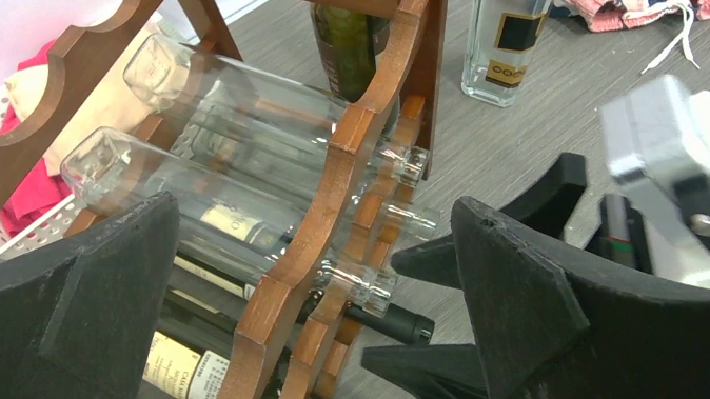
forward gap from the gripper tips along the gripper's axis to the wine bottle at <238, 224>: 3 inches
the black-and-gold label at <520, 25> lateral side vs the fingertips: right
the black-and-gold label at <520, 25> observed depth: 16 inches
the wine bottle at <238, 224> left-right relation to gripper: left
